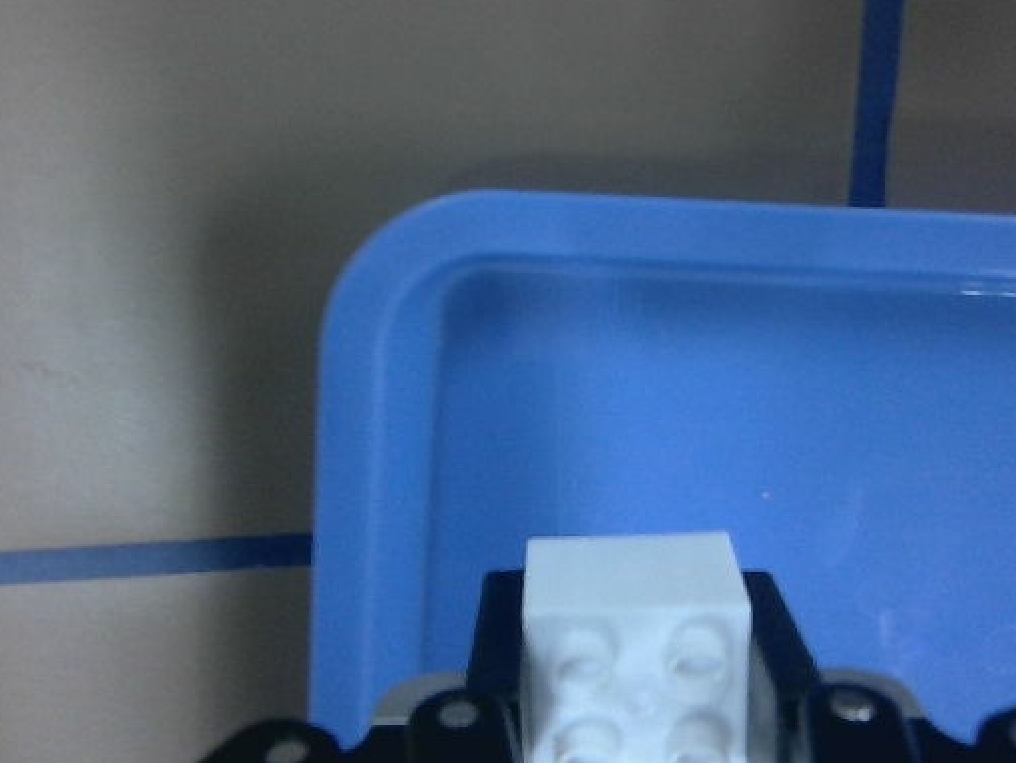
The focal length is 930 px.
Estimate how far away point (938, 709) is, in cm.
28.3
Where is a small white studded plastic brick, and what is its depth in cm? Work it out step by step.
Location: (635, 621)
Edge pixels: (525, 653), (747, 653)
Size in pixels = 747 − 525 = 222 px
True size ≈ 3.2 cm
Depth = focal length × true size / size in pixels = 930 × 3.2 / 222 = 13.4 cm
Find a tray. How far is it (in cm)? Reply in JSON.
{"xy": [924, 412], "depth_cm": 25.9}
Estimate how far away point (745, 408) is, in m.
0.254
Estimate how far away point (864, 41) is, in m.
0.235
